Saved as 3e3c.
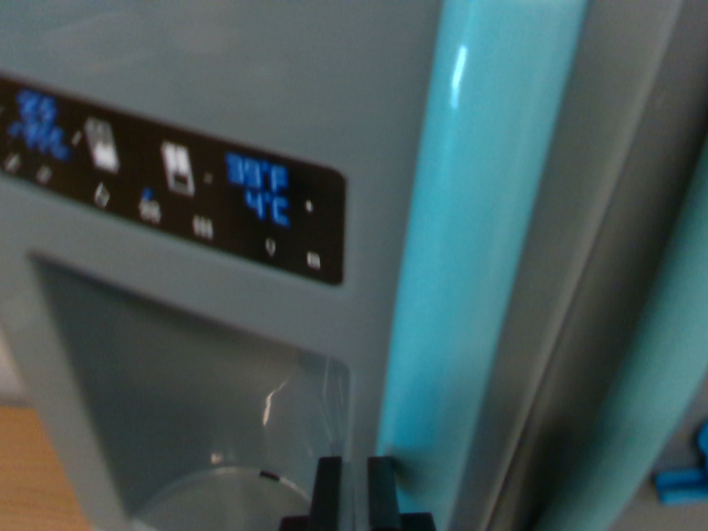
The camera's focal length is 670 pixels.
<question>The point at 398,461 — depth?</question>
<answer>~16 cm</answer>
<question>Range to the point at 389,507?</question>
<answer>~12 cm</answer>
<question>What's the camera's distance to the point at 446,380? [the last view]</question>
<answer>~14 cm</answer>
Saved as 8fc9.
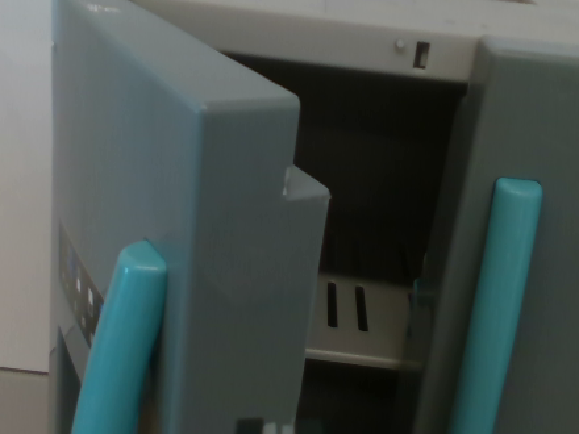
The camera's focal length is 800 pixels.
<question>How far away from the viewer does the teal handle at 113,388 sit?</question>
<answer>~25 cm</answer>
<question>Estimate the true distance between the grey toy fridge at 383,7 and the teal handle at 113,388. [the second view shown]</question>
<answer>~23 cm</answer>
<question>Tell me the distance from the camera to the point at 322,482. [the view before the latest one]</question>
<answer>~13 cm</answer>
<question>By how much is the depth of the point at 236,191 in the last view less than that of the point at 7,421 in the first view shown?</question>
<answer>31 cm</answer>
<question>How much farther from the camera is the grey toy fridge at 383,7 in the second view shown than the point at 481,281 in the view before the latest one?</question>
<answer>26 cm</answer>
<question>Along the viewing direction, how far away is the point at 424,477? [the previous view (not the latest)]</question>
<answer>~15 cm</answer>
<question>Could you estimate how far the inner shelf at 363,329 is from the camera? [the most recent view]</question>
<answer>~47 cm</answer>
